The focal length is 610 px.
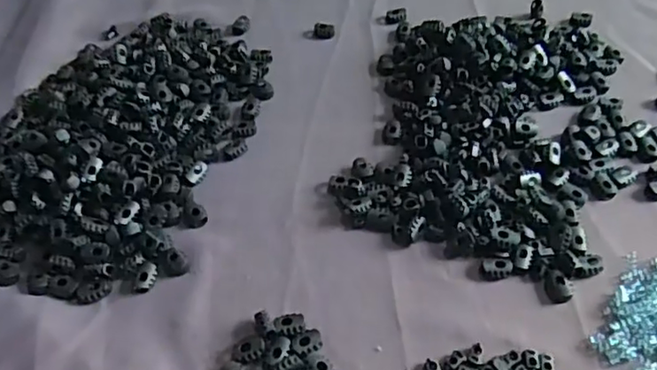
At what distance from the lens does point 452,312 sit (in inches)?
17.07

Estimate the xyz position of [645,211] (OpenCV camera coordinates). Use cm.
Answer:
(25.5, 2.2, 48.8)

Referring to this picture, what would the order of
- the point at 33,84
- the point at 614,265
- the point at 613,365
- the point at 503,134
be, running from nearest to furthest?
the point at 613,365 < the point at 614,265 < the point at 503,134 < the point at 33,84

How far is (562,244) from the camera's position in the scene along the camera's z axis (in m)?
0.456

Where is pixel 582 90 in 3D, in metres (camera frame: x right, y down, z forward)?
(0.237, -0.088, 0.567)

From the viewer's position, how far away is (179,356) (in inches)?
16.60

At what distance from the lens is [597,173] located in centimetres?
50.0

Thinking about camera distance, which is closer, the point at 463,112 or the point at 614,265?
the point at 614,265

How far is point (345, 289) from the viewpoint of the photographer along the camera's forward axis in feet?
1.481

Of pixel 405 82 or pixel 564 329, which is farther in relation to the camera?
pixel 405 82

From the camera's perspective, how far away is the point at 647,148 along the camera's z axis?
1.711 feet

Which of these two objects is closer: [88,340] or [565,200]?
[88,340]

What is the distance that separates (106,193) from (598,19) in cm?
52.9

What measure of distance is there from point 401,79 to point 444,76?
0.143 feet

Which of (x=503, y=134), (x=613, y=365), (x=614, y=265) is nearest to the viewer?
(x=613, y=365)

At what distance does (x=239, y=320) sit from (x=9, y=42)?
0.425 metres

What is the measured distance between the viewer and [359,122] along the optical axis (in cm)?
55.9

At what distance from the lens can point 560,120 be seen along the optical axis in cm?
54.6

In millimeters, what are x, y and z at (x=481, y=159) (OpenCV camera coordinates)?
(127, -21, 505)

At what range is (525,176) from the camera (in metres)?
0.499

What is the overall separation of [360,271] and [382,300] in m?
0.030

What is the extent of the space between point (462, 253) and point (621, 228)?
13.0 cm

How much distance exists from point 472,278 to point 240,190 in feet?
0.665
